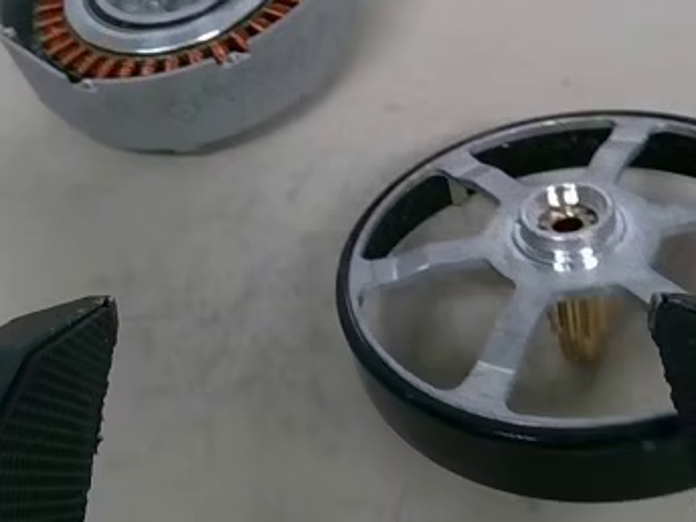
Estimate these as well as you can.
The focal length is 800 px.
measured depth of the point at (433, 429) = 12.6 cm
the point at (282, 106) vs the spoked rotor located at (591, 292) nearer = the spoked rotor located at (591, 292)
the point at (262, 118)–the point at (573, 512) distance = 11.0 cm
